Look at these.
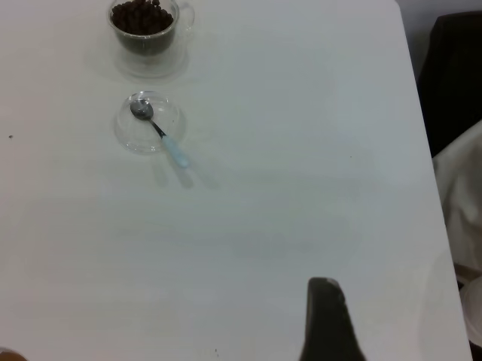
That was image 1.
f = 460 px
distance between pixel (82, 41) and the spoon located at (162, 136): 8in
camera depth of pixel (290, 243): 20in
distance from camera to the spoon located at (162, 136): 22in
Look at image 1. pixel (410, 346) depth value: 18in
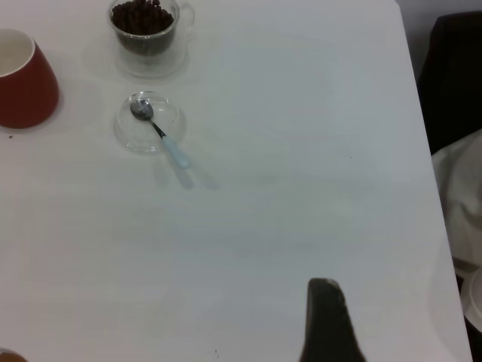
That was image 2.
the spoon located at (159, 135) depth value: 22in
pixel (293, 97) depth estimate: 24in
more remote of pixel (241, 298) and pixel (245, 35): pixel (245, 35)
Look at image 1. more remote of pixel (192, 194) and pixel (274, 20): pixel (274, 20)
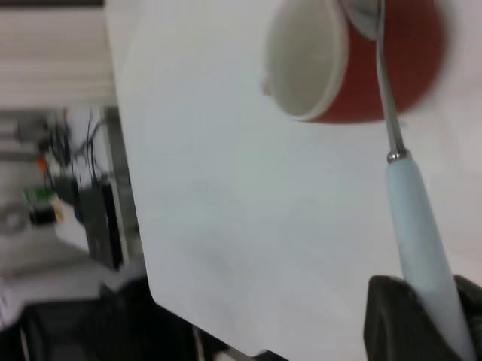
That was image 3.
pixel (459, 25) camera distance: 11in
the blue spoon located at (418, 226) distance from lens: 5in
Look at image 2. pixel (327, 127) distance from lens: 23in
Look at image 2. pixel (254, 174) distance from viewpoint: 22in
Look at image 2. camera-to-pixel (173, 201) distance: 21in
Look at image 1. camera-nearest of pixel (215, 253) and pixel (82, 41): pixel (215, 253)
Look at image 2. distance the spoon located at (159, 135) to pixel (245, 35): 9in
